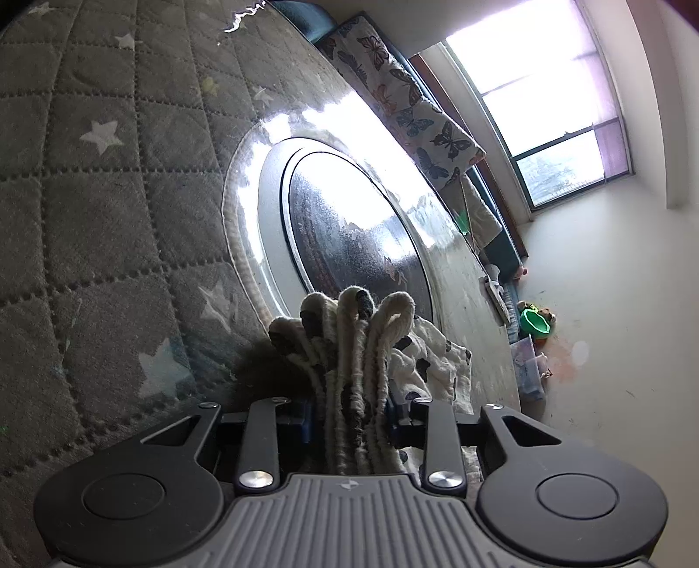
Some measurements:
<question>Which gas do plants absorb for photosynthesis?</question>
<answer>carbon dioxide</answer>
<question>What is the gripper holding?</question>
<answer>a white cloth with black spots</answer>
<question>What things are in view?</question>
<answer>patterned cloth, star-print quilted cover, round shiny object, butterfly-print cushion, window, green bowl-like item, clear plastic container</answer>
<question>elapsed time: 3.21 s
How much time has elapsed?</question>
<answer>3.21 s</answer>
<question>is the butterfly-print cushion located at (x=415, y=118) nearer to camera compared to the spot at (x=557, y=282)</question>
<answer>Yes.</answer>
<question>Estimate depth: the spot at (x=230, y=195). In cm, please.</question>
<answer>17cm.</answer>
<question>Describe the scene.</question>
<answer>A gripper with dark jaws is pinching a bunched cloth over a grey quilted surface printed with stars. A round, shiny object with a dark centre lies just behind it. Further back are butterfly-print fabric, a bright window and a pale wall.</answer>
